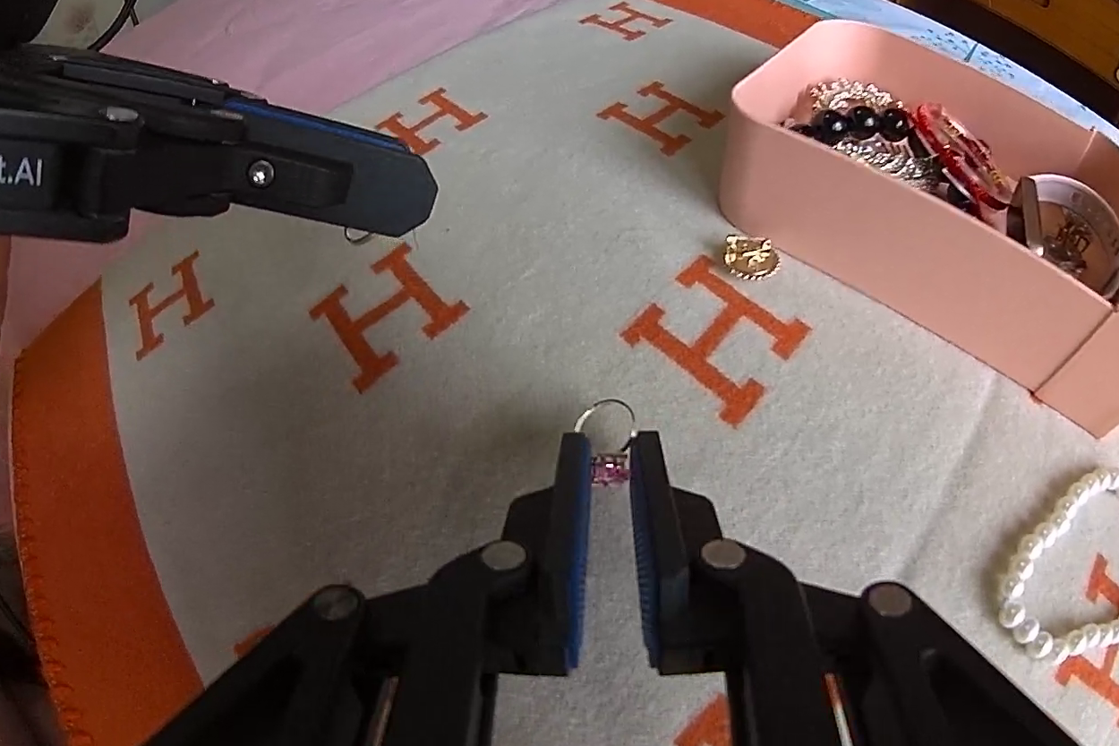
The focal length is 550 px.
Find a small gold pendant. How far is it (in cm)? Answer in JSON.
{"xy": [747, 256], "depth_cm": 17.6}
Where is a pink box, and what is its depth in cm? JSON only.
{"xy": [952, 248], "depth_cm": 13.6}
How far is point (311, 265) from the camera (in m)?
0.186
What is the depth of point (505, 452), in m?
0.140
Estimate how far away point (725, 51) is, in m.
0.279
